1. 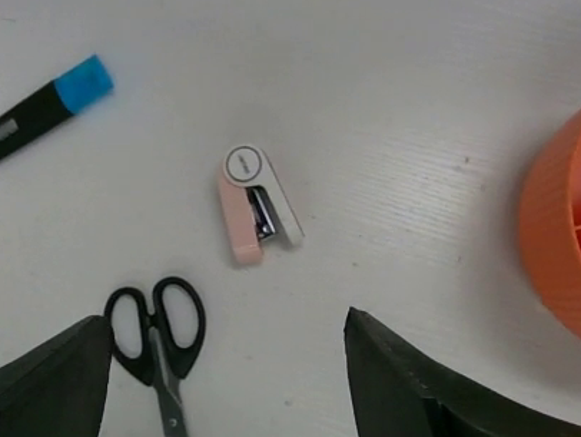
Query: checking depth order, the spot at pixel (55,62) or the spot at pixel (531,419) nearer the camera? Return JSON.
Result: {"answer": "spot at pixel (531,419)"}
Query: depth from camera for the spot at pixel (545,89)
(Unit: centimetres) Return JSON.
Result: {"answer_cm": 34.8}
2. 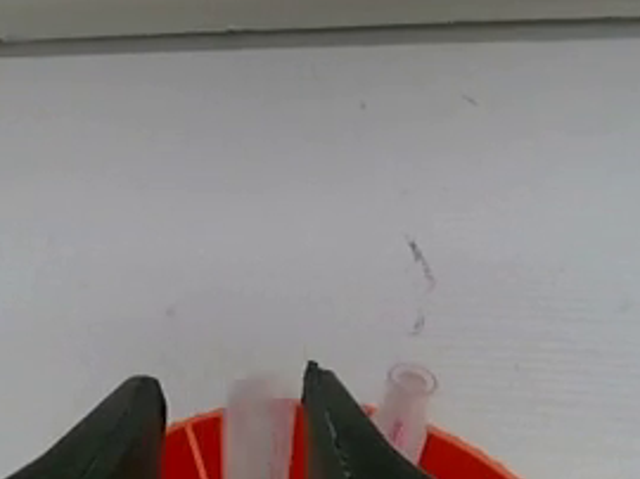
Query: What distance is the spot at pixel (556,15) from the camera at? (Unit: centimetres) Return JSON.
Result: {"answer_cm": 45.1}
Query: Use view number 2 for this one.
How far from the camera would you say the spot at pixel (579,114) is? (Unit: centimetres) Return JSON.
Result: {"answer_cm": 40.0}
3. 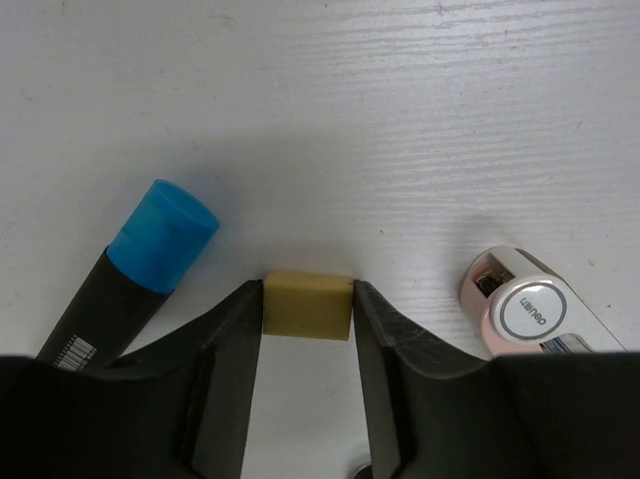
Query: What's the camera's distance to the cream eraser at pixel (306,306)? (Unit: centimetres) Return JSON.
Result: {"answer_cm": 14.0}
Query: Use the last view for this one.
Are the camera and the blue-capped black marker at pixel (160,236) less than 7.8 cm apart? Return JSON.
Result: {"answer": false}
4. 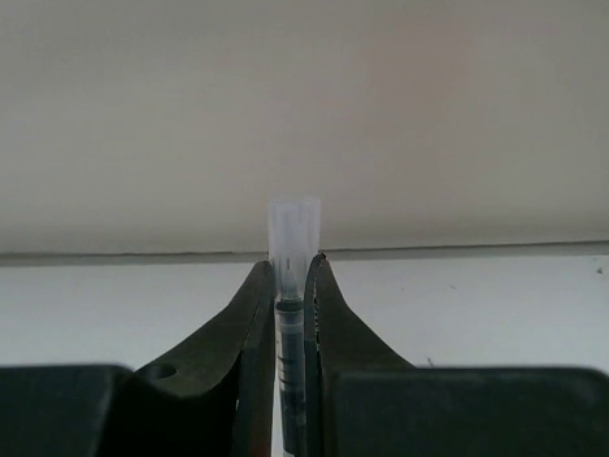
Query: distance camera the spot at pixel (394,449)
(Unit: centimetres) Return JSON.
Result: {"answer_cm": 3.1}
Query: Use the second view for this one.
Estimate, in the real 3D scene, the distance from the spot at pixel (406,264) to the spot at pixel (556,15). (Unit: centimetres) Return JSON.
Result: {"answer_cm": 16.5}
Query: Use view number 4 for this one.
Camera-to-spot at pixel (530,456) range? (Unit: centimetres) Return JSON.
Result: {"answer_cm": 3.0}
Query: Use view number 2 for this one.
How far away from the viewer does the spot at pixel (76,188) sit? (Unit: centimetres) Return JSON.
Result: {"answer_cm": 40.6}
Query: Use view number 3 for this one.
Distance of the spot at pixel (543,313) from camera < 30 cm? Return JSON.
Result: {"answer": true}
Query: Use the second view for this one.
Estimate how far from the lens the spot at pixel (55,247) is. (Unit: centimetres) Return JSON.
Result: {"answer_cm": 38.6}
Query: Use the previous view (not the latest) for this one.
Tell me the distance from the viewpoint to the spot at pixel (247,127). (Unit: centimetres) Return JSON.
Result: {"answer_cm": 13.2}
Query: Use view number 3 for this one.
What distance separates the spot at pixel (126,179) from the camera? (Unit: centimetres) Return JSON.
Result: {"answer_cm": 13.8}
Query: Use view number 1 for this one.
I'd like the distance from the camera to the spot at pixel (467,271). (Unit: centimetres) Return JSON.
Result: {"answer_cm": 33.5}
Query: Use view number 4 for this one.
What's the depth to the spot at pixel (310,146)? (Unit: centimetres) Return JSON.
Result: {"answer_cm": 47.1}
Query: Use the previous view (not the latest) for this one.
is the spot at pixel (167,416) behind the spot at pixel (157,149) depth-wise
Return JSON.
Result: {"answer": false}
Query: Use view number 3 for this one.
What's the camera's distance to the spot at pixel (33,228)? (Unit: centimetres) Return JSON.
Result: {"answer_cm": 14.5}
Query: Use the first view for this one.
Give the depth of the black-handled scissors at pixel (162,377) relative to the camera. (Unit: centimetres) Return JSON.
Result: {"answer_cm": 33.2}
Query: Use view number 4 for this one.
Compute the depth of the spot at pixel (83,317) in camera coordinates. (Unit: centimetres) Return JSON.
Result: {"answer_cm": 55.4}
